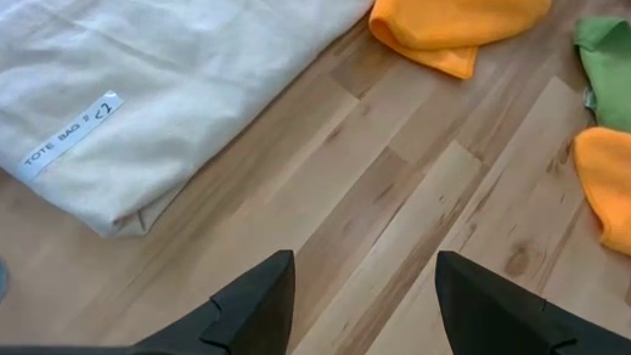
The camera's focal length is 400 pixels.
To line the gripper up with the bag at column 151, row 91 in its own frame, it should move 145 mm left and 34 mm up.
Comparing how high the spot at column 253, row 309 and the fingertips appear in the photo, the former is lower.
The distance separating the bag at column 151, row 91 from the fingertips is 248 mm.
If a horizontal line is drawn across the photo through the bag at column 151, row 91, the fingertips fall below it.
